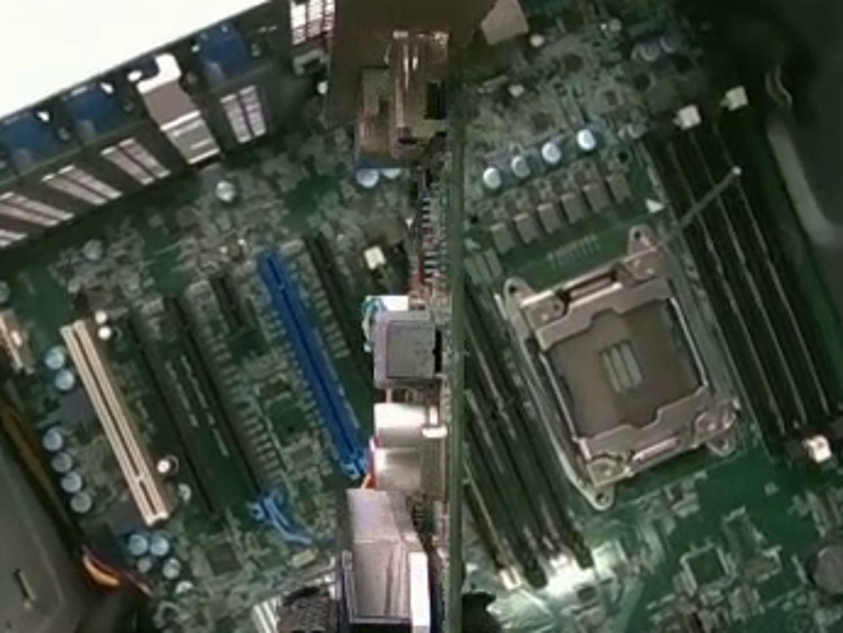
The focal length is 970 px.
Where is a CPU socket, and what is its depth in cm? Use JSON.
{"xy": [631, 392], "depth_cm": 39.5}
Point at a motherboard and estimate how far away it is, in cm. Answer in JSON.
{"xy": [673, 531], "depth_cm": 40.1}
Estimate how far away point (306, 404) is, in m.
0.396
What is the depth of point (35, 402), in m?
0.392
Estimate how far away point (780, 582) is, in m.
0.404
